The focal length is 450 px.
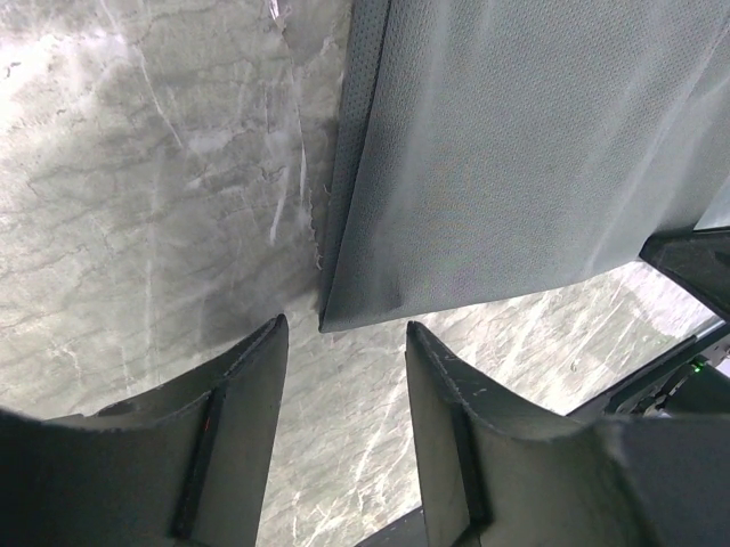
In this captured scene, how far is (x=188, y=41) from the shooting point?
9.9 cm

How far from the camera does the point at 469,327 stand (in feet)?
0.716

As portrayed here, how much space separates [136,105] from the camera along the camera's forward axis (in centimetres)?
10.0

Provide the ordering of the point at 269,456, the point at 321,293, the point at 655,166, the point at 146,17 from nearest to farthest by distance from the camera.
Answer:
1. the point at 146,17
2. the point at 269,456
3. the point at 321,293
4. the point at 655,166

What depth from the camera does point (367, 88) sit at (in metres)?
0.125

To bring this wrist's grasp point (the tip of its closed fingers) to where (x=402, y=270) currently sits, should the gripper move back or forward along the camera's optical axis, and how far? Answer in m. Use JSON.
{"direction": "forward", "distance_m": 0.022}

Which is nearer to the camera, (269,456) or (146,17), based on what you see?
(146,17)

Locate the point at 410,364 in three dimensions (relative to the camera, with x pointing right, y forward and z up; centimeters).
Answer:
(1.5, 14.0, -2.7)

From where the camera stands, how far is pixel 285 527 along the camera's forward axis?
9.33 inches

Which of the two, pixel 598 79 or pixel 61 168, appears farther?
pixel 598 79

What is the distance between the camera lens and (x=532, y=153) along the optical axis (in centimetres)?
17.3

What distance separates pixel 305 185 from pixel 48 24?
68 millimetres

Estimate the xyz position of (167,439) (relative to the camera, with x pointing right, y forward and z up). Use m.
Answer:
(-0.027, 0.061, -0.023)

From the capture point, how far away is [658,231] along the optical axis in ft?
0.848

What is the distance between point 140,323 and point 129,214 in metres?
0.035

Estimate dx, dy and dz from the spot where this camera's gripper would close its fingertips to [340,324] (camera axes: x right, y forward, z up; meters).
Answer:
(-0.003, 0.019, 0.000)

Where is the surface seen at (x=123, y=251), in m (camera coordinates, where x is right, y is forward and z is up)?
(-0.063, 0.117, 0.007)

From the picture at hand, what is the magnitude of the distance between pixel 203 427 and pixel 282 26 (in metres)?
0.091

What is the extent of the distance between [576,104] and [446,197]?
0.211ft

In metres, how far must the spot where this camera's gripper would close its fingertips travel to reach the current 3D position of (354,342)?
0.034

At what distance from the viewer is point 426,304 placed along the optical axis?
188 mm

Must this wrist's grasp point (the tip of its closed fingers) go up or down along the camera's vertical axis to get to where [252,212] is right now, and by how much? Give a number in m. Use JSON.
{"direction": "up", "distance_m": 0.036}

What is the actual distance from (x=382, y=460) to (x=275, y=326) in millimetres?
148

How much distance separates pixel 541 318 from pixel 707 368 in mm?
286

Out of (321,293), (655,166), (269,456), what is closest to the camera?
(269,456)

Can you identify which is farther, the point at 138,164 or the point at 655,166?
the point at 655,166

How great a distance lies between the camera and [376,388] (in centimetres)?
20.8
